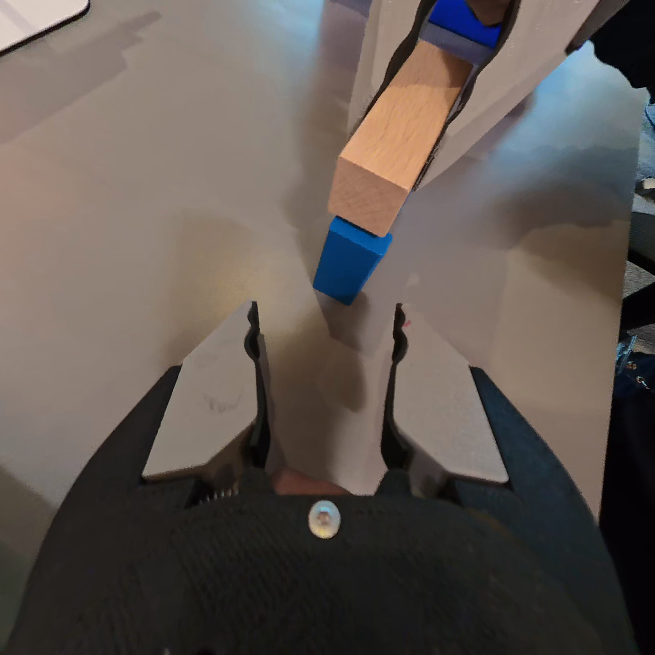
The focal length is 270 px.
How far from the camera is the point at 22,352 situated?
145 millimetres

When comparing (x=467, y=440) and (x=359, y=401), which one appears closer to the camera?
(x=467, y=440)

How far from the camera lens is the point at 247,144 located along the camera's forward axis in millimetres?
214

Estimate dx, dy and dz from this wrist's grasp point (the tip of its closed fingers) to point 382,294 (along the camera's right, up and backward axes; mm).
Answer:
(39, 9, -42)

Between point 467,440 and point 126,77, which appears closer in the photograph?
point 467,440

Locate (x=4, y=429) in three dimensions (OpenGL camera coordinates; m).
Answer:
(-0.157, -0.050, -0.134)

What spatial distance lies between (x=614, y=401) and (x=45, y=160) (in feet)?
1.771

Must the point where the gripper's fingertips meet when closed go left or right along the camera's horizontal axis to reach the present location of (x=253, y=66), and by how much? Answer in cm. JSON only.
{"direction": "left", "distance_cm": 6.5}

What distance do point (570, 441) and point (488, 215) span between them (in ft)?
0.598

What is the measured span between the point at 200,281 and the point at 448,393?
6.17 inches

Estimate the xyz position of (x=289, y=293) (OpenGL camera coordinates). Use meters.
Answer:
(-0.025, 0.022, -0.182)

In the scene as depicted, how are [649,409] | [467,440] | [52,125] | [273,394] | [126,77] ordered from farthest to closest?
[649,409] → [126,77] → [52,125] → [273,394] → [467,440]

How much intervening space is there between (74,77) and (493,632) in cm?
35.4

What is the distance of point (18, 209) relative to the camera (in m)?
0.168

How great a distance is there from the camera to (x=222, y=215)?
0.629ft

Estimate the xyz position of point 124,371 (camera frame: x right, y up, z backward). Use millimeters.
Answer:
(-112, -24, -151)

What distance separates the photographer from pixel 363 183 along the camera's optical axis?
0.106 meters

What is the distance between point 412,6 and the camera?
10.3 cm

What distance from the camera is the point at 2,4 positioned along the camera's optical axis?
209 millimetres

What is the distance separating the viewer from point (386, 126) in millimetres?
109

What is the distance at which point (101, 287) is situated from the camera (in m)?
0.162

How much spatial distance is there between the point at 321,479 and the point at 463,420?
0.106 meters

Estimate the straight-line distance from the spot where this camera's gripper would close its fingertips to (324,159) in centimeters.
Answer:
14.2

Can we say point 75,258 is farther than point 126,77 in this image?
No

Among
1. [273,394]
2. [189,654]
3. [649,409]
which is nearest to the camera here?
[189,654]

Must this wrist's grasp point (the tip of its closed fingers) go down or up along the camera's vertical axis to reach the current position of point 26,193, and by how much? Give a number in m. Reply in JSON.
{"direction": "up", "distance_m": 0.069}

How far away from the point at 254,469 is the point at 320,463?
0.344ft
